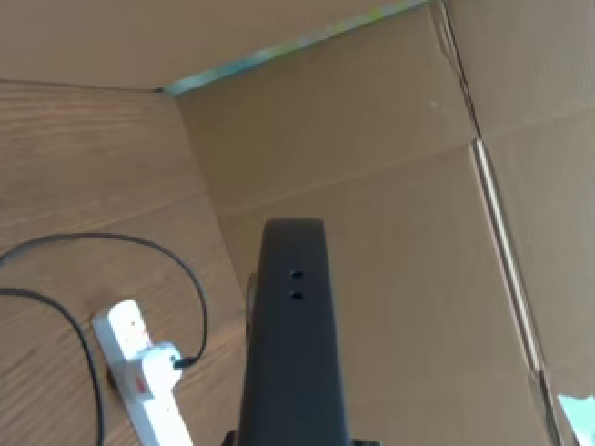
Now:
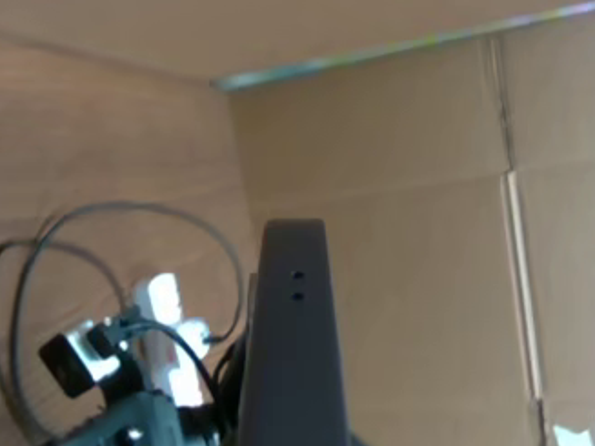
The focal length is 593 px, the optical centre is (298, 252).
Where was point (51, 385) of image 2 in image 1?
[7, 441]
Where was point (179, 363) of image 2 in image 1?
[151, 392]
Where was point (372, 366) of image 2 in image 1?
[364, 359]
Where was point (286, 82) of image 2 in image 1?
[235, 78]
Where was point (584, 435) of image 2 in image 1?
[590, 400]
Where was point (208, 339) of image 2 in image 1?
[179, 363]
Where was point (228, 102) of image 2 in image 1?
[178, 107]
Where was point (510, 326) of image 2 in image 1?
[499, 299]
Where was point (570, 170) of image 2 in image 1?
[539, 130]
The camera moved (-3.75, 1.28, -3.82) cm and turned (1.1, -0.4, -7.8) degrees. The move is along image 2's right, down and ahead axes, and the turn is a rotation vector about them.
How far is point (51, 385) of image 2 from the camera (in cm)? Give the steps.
In image 1: (7, 441)
Lens distortion: small
Corrected for the turn = (7, 441) rotated by (-1.1, 0.4, 7.8) degrees = (-13, 412)
Disparity in x = -13 - 51 = -64 px
Pixels from centre = -13 - 298 = -311 px
Depth = (focal length * move right - pixels from centre * move ahead) / disparity = (593 * (-3.75) - (-311) * (-3.82)) / (-64) = (-2223.75 - 1188.02) / (-64) = -3411.77 / (-64) = 53.3 cm
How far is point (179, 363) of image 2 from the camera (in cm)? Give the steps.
In image 1: (151, 392)
Lens distortion: small
Corrected for the turn = (151, 392) rotated by (-1.1, 0.4, 7.8) degrees = (136, 383)
Disparity in x = 136 - 179 = -43 px
Pixels from centre = 136 - 298 = -162 px
Depth = (focal length * move right - pixels from centre * move ahead) / disparity = (593 * (-3.75) - (-162) * (-3.82)) / (-43) = (-2223.75 - 618.84) / (-43) = -2842.59 / (-43) = 66.1 cm
